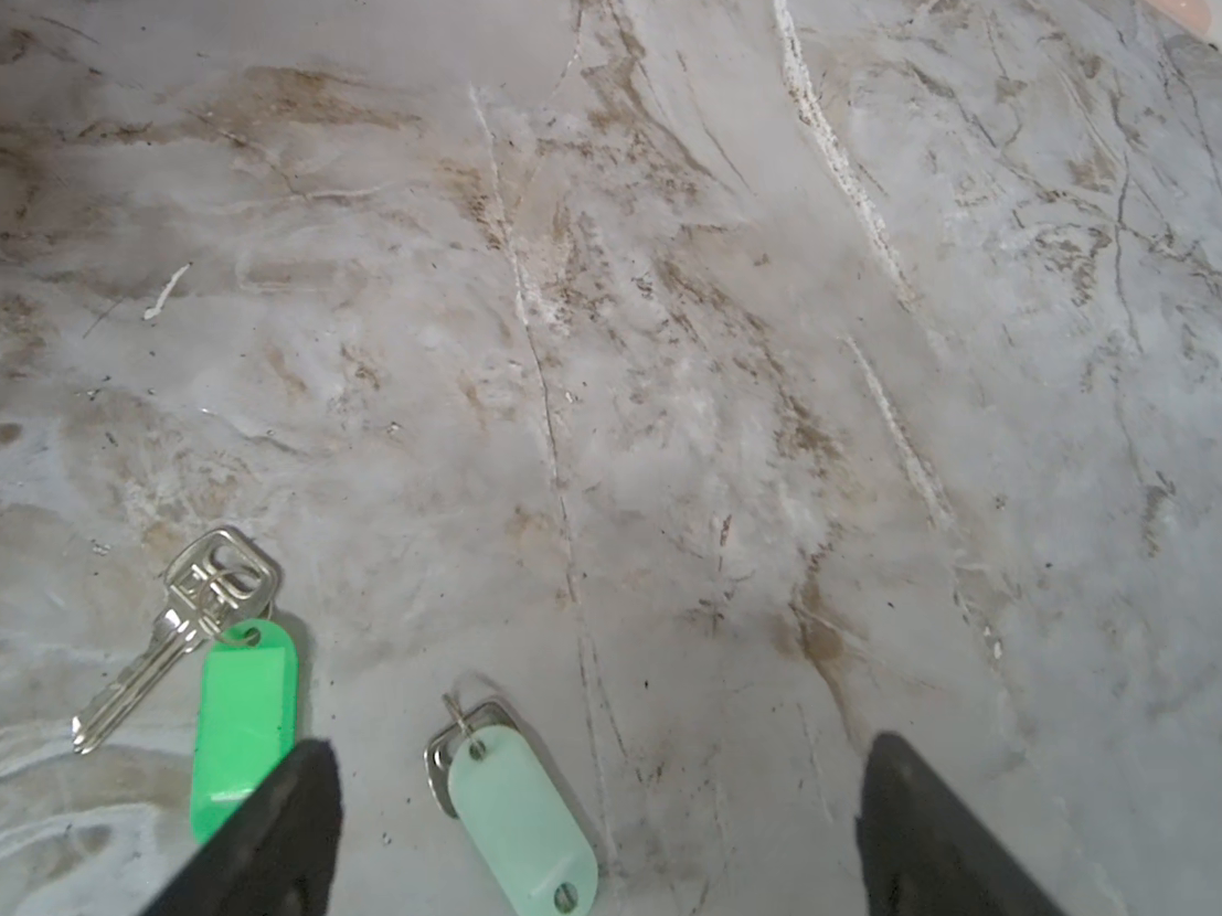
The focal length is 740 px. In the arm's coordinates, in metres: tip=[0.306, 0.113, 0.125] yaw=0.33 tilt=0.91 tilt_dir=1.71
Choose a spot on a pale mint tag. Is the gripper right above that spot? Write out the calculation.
Pale mint tag: pixel (527, 831)
Spot straight below the gripper: (490, 739)
Error right in the image ≈ 0.010 m
Error up in the image ≈ -0.019 m
Image right, in the arm's axes = (cos(yaw), sin(yaw)) = (cos(0.33), sin(0.33)) = (0.946, 0.324)
Image up, in the arm's axes = (-sin(yaw), cos(yaw)) = (-0.324, 0.946)
Move = error right * image right + error up * image up = 0.010 * (0.946, 0.324) + (-0.019) * (-0.324, 0.946) = (0.016, -0.015) m
Goal = tip + move = (0.306, 0.113) + (0.016, -0.015) = (0.322, 0.098) m
Distance to move = sqrt(0.016^2 + (-0.015)^2) = 0.022 m
Lined up (within 0.02 m)? 0.022 >= 0.02, so no
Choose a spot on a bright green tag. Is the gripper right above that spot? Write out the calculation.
Bright green tag: pixel (245, 719)
Spot straight below the gripper: (490, 739)
Error right in the image ≈ -0.060 m
Error up in the image ≈ 0.005 m
Image right, in the arm's axes = (cos(yaw), sin(yaw)) = (cos(0.33), sin(0.33)) = (0.946, 0.324)
Image up, in the arm's axes = (-sin(yaw), cos(yaw)) = (-0.324, 0.946)
Move = error right * image right + error up * image up = -0.060 * (0.946, 0.324) + 0.005 * (-0.324, 0.946) = (-0.058, -0.015) m
Goal = tip + move = (0.306, 0.113) + (-0.058, -0.015) = (0.248, 0.098) m
Distance to move = sqrt((-0.058)^2 + (-0.015)^2) = 0.060 m
Lined up (within 0.02 m)? 0.060 >= 0.02, so no
